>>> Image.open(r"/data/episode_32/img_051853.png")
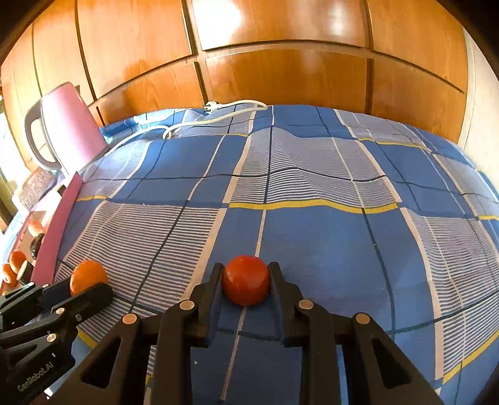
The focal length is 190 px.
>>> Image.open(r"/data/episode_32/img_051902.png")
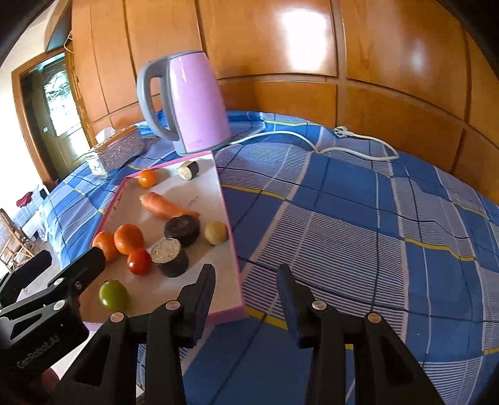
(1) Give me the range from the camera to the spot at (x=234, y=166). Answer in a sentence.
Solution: Seen from the camera, the spot at (x=234, y=166) lies at a depth of 337 mm.
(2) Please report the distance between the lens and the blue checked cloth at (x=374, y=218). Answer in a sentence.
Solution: The distance from the camera to the blue checked cloth at (x=374, y=218) comes out to 223 mm.
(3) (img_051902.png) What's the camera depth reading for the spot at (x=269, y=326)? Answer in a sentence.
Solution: The camera is separated from the spot at (x=269, y=326) by 142 mm.
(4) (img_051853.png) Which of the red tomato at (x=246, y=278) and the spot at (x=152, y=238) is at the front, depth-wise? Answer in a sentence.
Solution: Between the red tomato at (x=246, y=278) and the spot at (x=152, y=238), the one more in the foreground is the red tomato at (x=246, y=278).
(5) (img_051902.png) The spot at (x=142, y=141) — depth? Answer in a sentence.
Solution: The spot at (x=142, y=141) is at a depth of 500 mm.
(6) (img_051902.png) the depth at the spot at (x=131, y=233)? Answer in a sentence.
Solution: Looking through the camera, the spot at (x=131, y=233) is about 198 mm away.
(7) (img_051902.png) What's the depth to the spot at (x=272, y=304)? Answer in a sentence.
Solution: The range from the camera to the spot at (x=272, y=304) is 156 mm.
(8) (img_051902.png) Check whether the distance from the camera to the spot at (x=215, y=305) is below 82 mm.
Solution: no
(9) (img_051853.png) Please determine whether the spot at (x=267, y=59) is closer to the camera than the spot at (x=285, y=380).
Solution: no
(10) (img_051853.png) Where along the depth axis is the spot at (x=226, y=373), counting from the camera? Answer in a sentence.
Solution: The distance from the camera to the spot at (x=226, y=373) is 75 mm.
